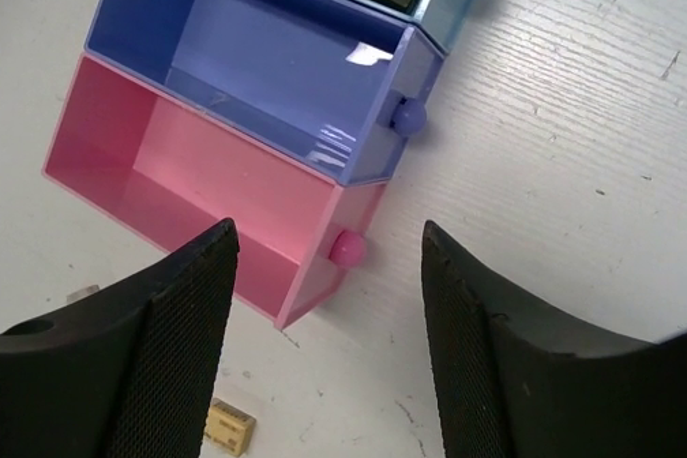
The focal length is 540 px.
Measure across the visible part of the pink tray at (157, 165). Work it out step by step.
Physical size ≈ 18.0 cm
Edges: (56, 136), (354, 265)
Apparent size = √((354 − 56)² + (265 − 136)²) = 325 px
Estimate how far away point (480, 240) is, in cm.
28.6
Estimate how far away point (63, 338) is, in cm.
6.9
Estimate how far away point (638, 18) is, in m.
0.258
